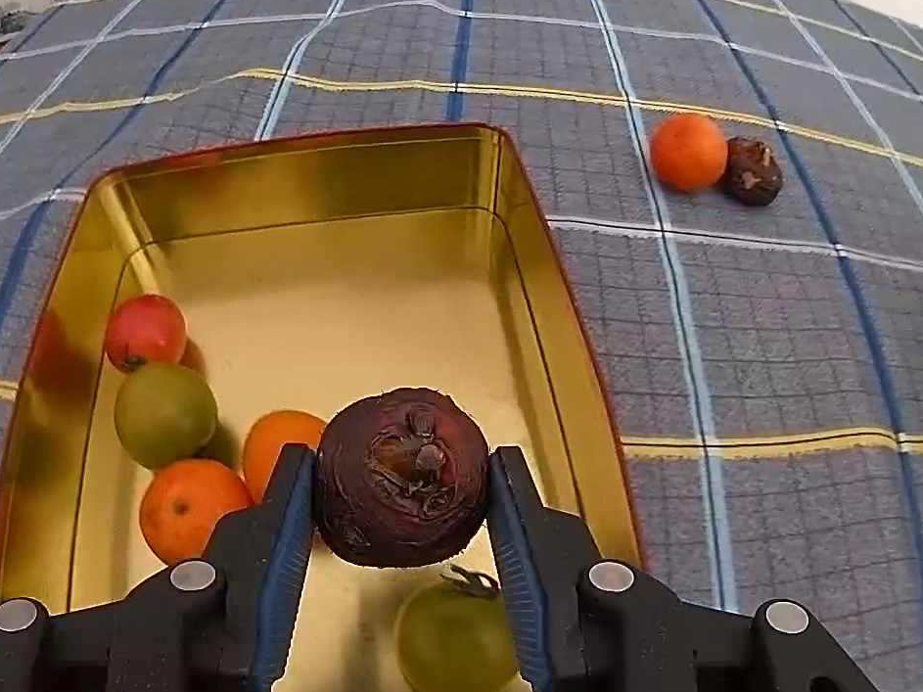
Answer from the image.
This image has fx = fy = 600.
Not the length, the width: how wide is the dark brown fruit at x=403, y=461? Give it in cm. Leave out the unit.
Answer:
3
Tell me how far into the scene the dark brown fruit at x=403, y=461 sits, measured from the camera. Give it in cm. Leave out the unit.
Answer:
10
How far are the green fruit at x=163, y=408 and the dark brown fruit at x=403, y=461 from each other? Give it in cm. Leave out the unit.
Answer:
11
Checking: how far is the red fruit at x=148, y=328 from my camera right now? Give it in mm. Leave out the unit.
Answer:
203
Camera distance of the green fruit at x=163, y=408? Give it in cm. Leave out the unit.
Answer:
18
